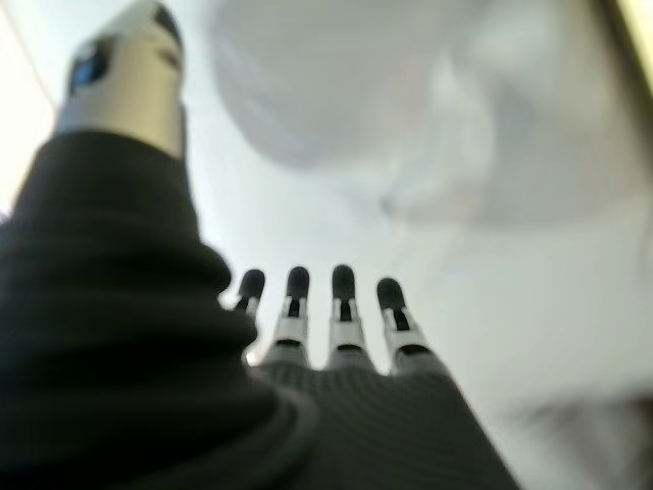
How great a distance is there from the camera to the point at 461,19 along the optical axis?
158mm

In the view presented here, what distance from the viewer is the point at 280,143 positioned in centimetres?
21.3

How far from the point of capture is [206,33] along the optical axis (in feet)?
0.64

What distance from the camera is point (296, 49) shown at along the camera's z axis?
0.18 m

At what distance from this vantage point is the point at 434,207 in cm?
21.9

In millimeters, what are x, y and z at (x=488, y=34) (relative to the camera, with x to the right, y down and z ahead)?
(102, -116, 160)

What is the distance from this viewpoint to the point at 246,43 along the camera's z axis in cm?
18.7

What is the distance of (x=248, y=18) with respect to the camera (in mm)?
181

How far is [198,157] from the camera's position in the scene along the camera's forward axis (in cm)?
25.3

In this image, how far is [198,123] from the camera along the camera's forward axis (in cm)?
23.4
